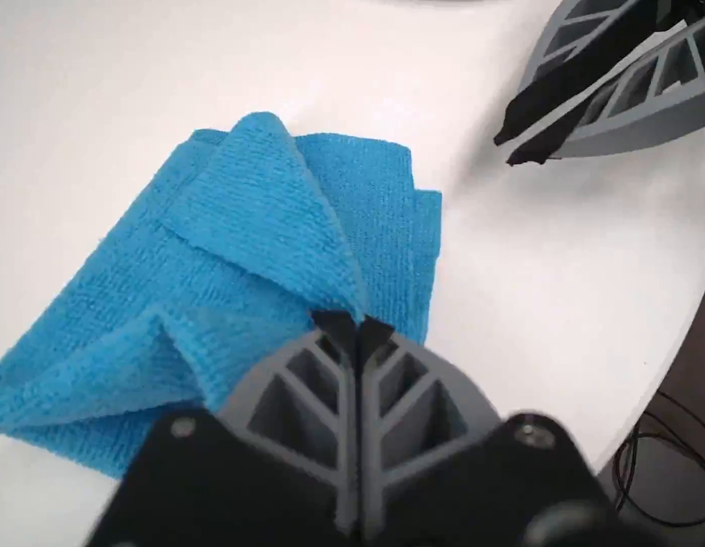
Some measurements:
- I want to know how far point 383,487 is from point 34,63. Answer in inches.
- About 12 inches apart.
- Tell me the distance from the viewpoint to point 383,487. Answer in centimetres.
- It's roughly 7 centimetres from the lens.
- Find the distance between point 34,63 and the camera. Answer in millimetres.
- I'd say 261 millimetres.
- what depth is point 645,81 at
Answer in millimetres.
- About 140 millimetres.
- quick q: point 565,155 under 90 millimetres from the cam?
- No.
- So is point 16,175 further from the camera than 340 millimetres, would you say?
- No.
